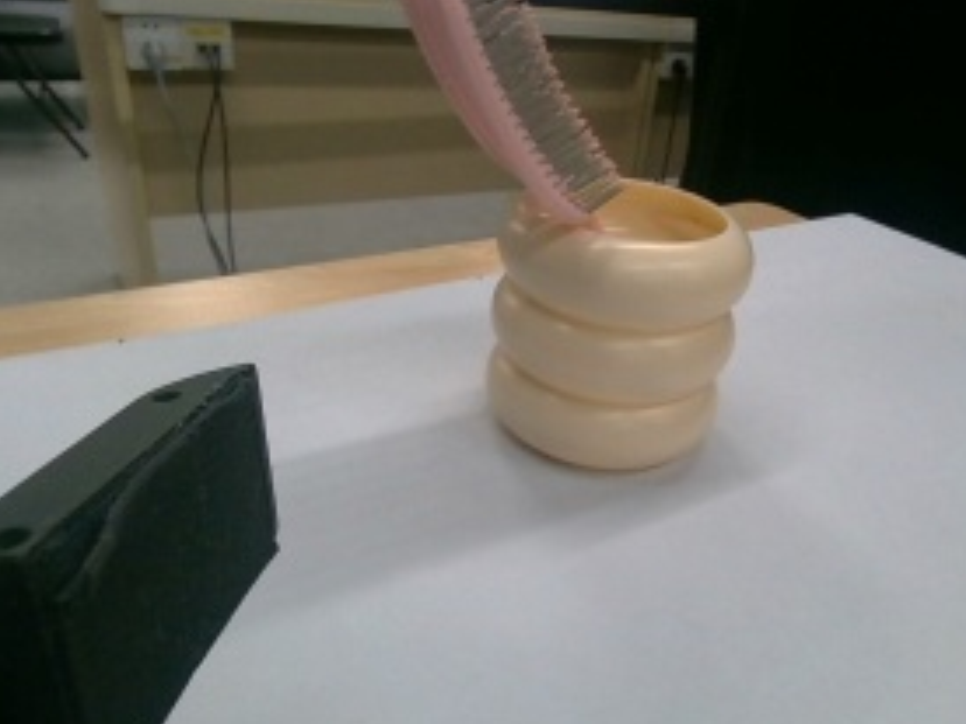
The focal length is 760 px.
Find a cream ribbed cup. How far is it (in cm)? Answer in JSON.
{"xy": [617, 295], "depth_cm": 27.3}
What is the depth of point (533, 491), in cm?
30.4
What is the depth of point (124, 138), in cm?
136.8
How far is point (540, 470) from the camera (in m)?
0.32
